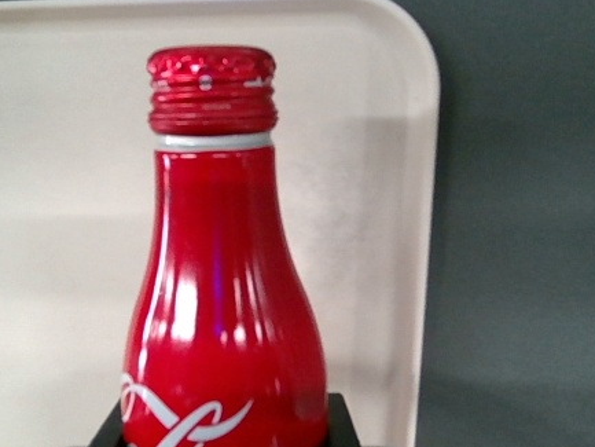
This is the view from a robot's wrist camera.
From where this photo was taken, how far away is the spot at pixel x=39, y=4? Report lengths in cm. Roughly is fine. Close to 22 centimetres.
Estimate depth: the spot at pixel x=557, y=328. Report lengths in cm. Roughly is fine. The depth is 20 centimetres.
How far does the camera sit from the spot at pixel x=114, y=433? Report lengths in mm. 121 millimetres, roughly.
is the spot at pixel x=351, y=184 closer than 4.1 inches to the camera Nope
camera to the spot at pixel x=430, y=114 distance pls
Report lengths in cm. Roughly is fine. Its depth is about 20 centimetres.
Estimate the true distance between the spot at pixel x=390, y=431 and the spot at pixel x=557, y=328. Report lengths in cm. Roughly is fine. It's about 7 centimetres.
